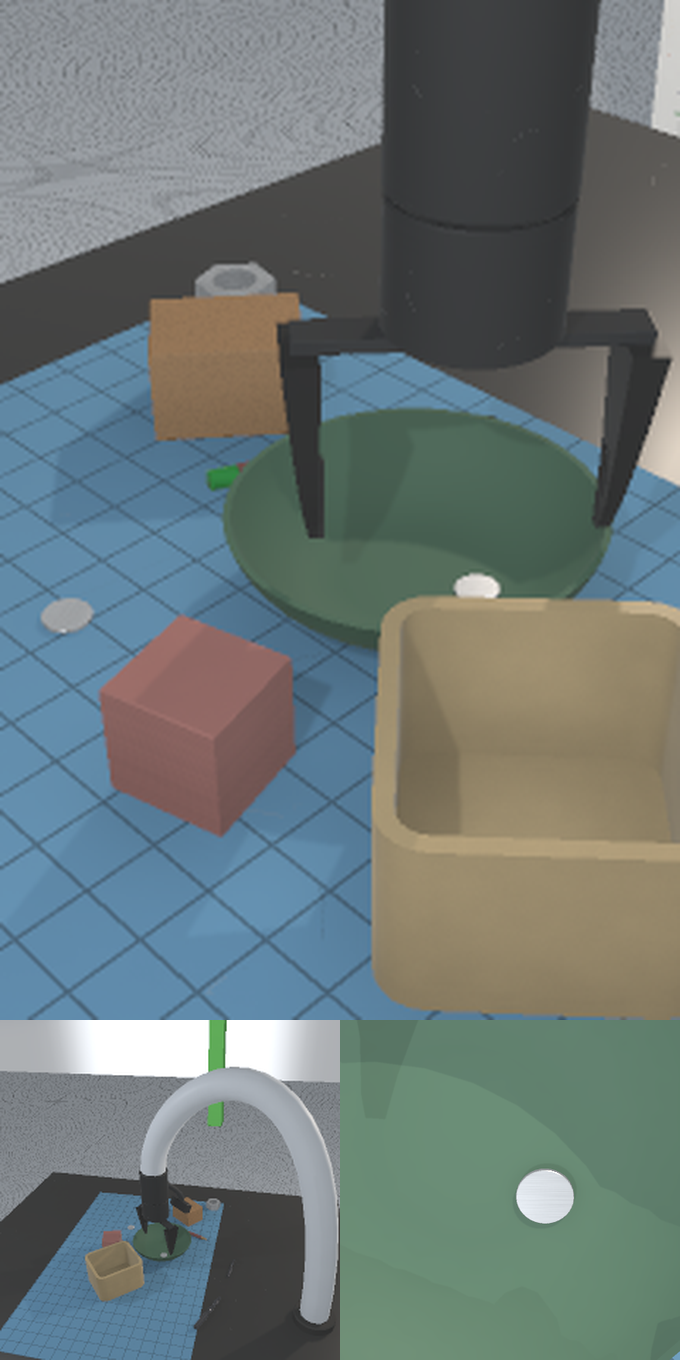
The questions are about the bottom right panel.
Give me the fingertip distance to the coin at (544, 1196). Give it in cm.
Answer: About 4.1 centimetres.
